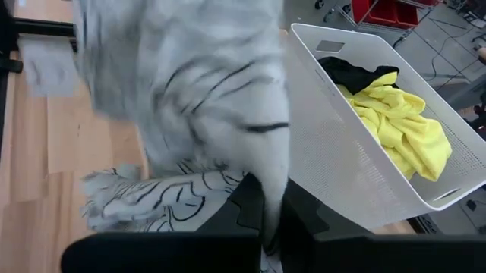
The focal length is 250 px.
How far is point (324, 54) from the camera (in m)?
0.545
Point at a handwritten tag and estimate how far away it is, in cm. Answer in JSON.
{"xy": [46, 51], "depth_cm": 48.2}
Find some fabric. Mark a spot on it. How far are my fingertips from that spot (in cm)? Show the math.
Where the fingertips would meet: at (267, 179), depth ≈ 10.9 cm
Fabric: at (408, 135), depth ≈ 40.2 cm
Ahead = object depth - fingertip depth = 40.2 - 10.9 = 29.3 cm
Right of the fingertips ≈ 26.3 cm
Down from the fingertips ≈ -2.3 cm
Total distance = √(ahead² + right² + down²) = √(29.3² + 26.3² + (-2.3)²) = 39.4 cm
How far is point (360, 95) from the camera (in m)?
0.463
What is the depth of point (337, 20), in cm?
312.2
